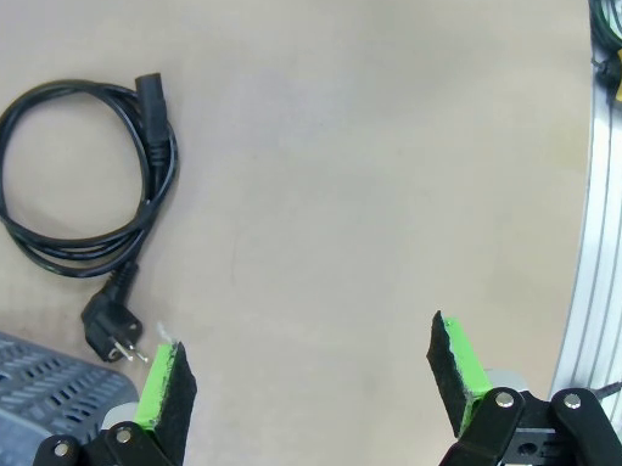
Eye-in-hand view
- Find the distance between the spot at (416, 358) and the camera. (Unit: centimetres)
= 29.6
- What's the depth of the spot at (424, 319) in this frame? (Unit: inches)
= 11.7
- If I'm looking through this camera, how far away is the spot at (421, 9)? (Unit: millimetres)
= 300
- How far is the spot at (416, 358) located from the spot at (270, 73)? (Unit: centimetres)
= 22.5
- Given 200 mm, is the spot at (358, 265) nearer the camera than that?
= No.
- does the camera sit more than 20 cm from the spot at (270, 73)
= Yes.
